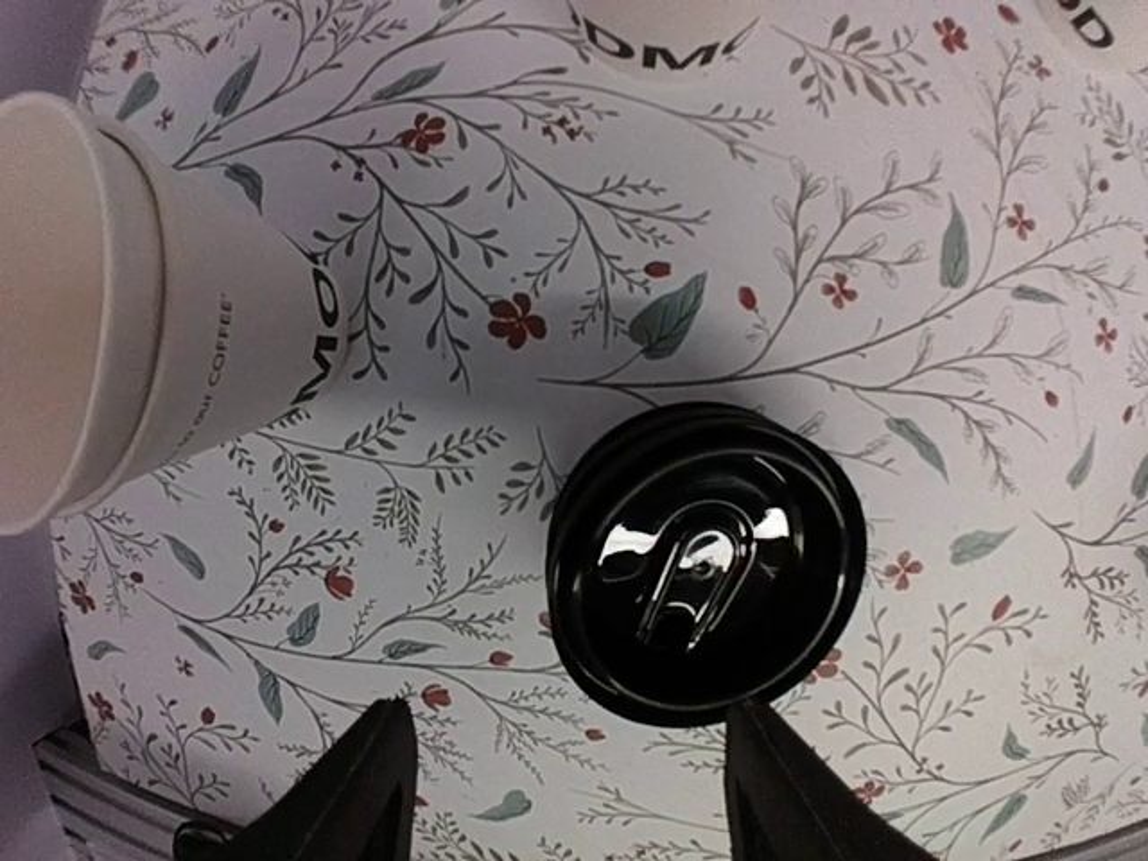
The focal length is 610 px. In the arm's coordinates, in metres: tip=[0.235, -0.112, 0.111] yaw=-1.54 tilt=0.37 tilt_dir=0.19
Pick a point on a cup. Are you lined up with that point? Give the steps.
Cup: at (169, 323)
Where the gripper would land: (585, 604)
Offset right in the picture ~ -0.073 m
Offset up in the picture ~ 0.070 m
Picture right, in the arm's axes = (cos(yaw), sin(yaw)) = (cos(-1.54), sin(-1.54)) = (0.031, -1.000)
Picture up, in the arm's axes = (-sin(yaw), cos(yaw)) = (1.000, 0.031)
Move = offset right * picture right + offset up * picture up = -0.073 * (0.031, -1.000) + 0.070 * (1.000, 0.031) = (0.068, 0.075) m
Goal = tip + move = (0.235, -0.112) + (0.068, 0.075) = (0.303, -0.037) m
Length of the move = sqrt(0.068**2 + 0.075**2) = 0.101 m
Lined up (within 0.02 m)? 0.101 >= 0.02, so no
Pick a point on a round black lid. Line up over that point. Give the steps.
Round black lid: at (707, 551)
Where the gripper would land: (585, 604)
Offset right in the picture ~ 0.033 m
Offset up in the picture ~ 0.010 m
Picture right, in the arm's axes = (cos(yaw), sin(yaw)) = (cos(-1.54), sin(-1.54)) = (0.031, -1.000)
Picture up, in the arm's axes = (-sin(yaw), cos(yaw)) = (1.000, 0.031)
Move = offset right * picture right + offset up * picture up = 0.033 * (0.031, -1.000) + 0.010 * (1.000, 0.031) = (0.011, -0.033) m
Goal = tip + move = (0.235, -0.112) + (0.011, -0.033) = (0.246, -0.145) m
Length of the move = sqrt(0.011**2 + (-0.033)**2) = 0.035 m
Lined up to begin with (within 0.02 m)? 0.035 >= 0.02, so no
